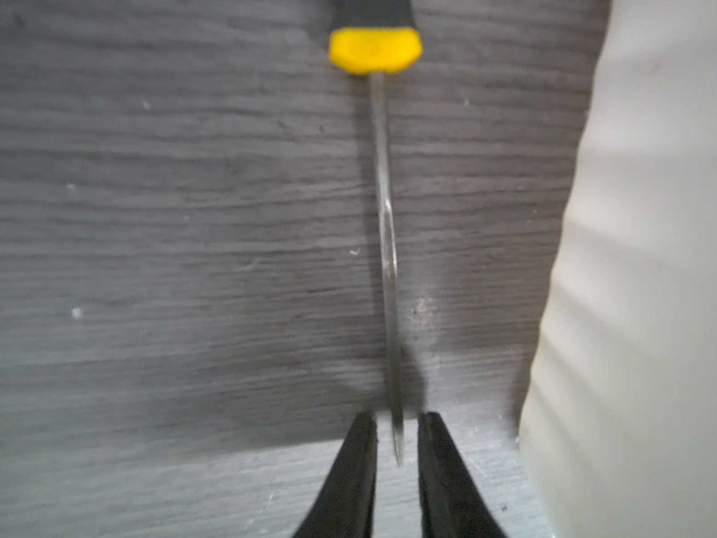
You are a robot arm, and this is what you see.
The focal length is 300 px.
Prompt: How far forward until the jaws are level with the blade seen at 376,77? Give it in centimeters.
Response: 0.7

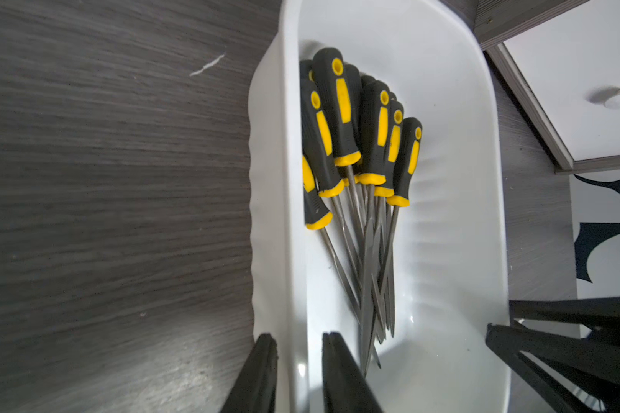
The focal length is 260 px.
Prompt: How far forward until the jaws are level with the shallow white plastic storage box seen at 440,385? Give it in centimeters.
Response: 4.2

